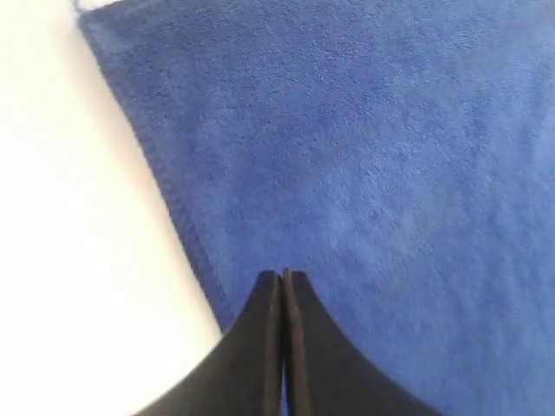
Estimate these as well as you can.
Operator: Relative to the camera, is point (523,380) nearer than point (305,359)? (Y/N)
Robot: N
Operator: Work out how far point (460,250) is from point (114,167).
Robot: about 188 mm
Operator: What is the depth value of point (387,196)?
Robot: about 227 mm
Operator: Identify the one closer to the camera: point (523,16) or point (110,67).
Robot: point (110,67)
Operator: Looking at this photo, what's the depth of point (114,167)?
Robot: about 198 mm
